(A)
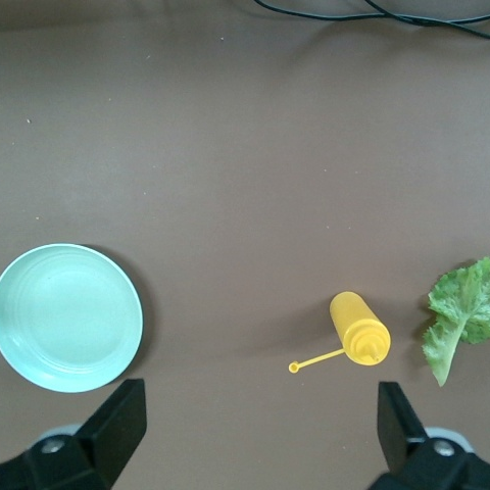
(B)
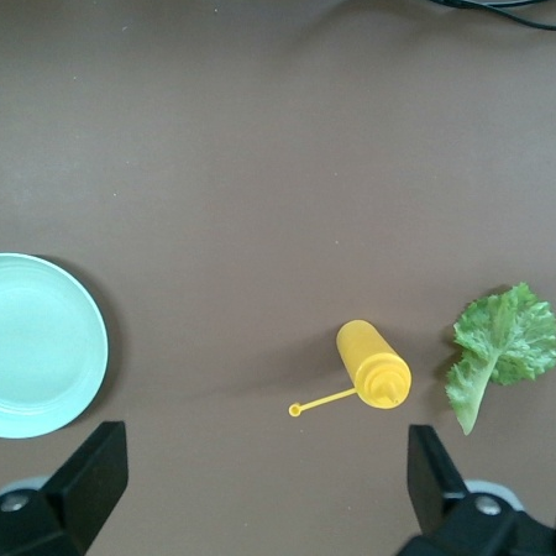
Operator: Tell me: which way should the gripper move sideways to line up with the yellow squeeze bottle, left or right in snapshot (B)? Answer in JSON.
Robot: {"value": "right"}
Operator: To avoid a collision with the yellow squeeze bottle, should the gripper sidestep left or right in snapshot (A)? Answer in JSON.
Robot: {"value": "left"}
